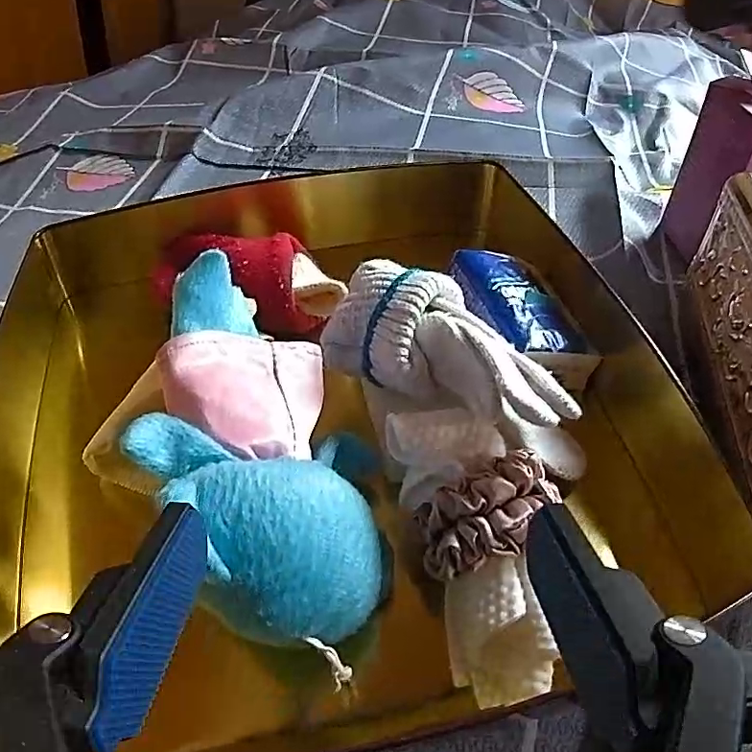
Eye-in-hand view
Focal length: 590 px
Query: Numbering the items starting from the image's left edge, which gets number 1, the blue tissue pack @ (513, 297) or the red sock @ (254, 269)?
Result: the red sock
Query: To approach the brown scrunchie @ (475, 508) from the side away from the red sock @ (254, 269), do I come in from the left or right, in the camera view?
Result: right
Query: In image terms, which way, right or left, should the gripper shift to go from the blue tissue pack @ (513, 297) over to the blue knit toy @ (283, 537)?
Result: left
